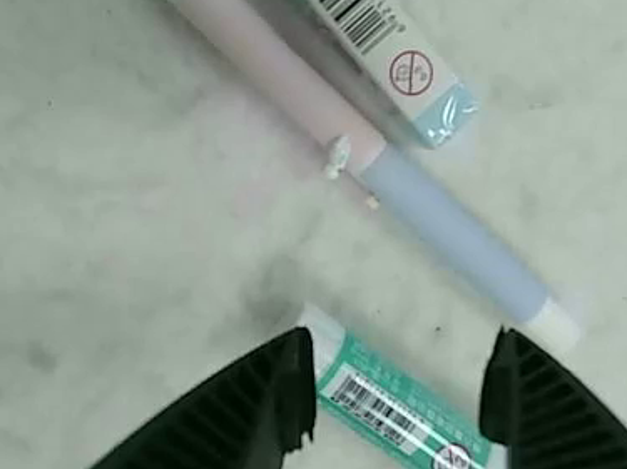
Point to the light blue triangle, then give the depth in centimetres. I can't see the light blue triangle here.
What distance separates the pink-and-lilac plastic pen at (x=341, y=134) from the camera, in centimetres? 18.1cm
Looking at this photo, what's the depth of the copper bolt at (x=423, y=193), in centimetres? I can't answer that: there isn't a copper bolt in the photo.
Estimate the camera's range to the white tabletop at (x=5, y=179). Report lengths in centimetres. 18.1cm
